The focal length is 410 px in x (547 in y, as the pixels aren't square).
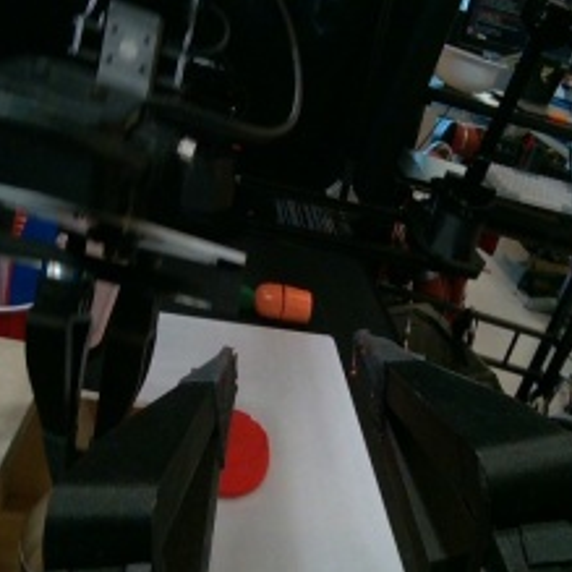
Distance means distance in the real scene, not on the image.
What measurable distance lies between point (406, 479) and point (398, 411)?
1.5 centimetres

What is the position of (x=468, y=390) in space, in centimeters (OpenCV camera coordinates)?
(4.3, 1.8, 9.5)

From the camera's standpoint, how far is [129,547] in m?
0.069

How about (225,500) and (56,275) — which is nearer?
(56,275)

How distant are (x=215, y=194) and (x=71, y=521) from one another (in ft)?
1.798

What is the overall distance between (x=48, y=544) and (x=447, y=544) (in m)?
0.089

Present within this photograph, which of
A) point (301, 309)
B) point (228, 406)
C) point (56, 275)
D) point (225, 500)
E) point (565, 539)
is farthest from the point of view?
point (301, 309)

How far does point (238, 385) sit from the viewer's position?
1.313 ft

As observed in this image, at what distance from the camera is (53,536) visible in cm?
6.9

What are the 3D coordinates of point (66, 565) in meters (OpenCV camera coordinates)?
(-0.037, 0.036, 0.069)

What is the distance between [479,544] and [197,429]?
0.063 metres

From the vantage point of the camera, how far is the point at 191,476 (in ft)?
0.306

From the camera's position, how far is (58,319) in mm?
183

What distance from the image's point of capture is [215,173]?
588mm

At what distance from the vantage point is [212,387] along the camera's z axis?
0.113 meters

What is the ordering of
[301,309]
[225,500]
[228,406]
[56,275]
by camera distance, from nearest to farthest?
[228,406] → [56,275] → [225,500] → [301,309]

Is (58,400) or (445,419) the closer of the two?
(445,419)

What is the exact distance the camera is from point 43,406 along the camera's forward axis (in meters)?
0.192

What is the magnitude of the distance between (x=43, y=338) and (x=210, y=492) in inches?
4.61

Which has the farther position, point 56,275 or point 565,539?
point 56,275

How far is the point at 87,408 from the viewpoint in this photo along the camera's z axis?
0.277m

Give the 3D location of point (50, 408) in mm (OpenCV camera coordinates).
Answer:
(-112, 44, 193)

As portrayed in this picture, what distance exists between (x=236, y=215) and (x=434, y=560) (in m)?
0.562
